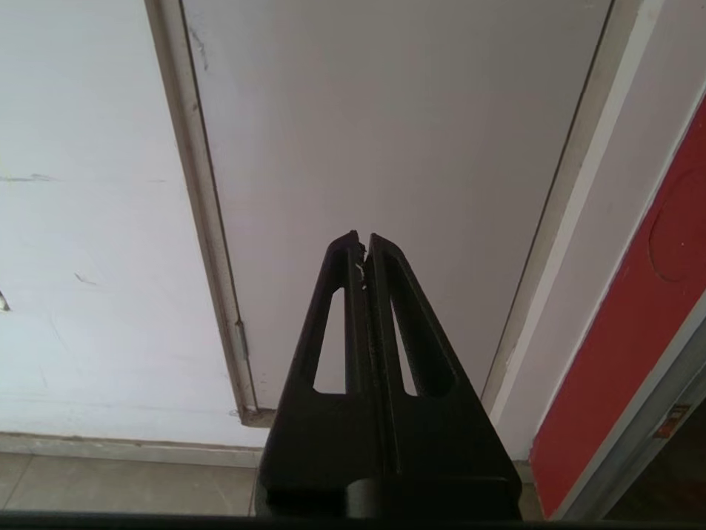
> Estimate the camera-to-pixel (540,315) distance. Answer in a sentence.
The depth is 81.7 cm.
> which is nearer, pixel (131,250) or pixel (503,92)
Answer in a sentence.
Pixel (503,92) is nearer.
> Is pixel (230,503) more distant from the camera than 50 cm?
yep
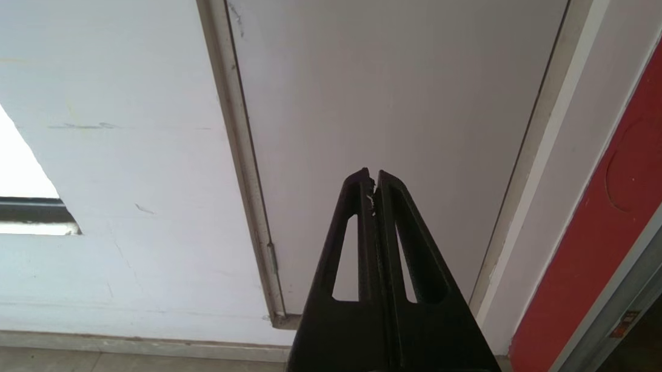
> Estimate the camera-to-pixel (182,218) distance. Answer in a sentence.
The depth is 83.4 cm.
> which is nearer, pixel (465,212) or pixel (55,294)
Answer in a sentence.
Pixel (465,212) is nearer.
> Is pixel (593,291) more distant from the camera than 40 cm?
yep
